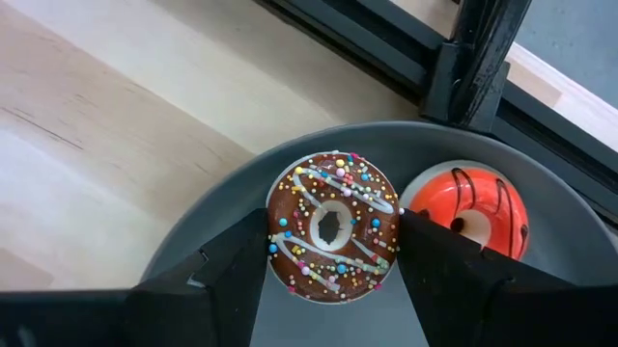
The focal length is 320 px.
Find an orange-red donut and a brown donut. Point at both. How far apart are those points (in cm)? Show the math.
Orange-red donut: pixel (460, 193), depth ≈ 11.1 cm
Brown donut: pixel (331, 202), depth ≈ 9.8 cm
Offset in the image plane ≈ 4.6 cm
Depth offset = 11.1 - 9.8 = 1.3 cm
Total distance = √(offset in the image plane² + depth offset²) = √(4.6² + 1.3²) = 4.8 cm
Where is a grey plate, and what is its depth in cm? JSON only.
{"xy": [404, 146], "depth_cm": 11.7}
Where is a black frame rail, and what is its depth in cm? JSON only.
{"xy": [436, 67], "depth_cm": 10.6}
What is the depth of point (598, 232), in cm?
11.3
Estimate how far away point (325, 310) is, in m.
0.13
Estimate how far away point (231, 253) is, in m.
0.07
